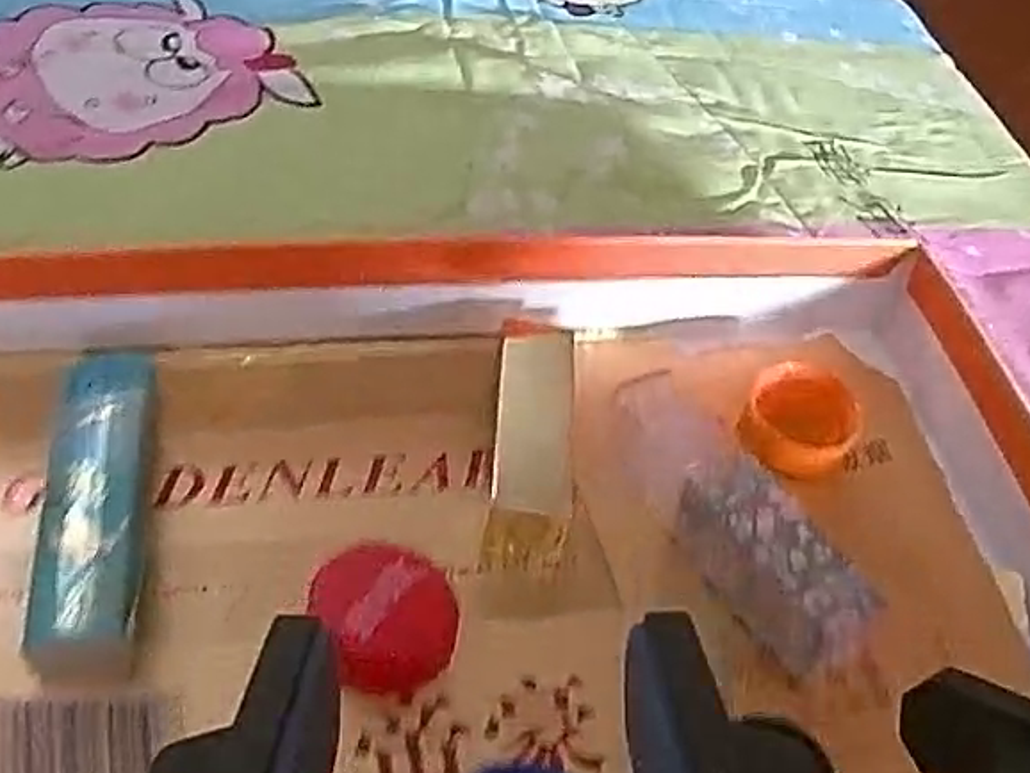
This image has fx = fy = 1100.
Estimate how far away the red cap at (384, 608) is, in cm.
22.0
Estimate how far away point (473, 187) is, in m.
0.330
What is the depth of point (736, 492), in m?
0.234
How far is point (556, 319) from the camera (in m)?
0.282
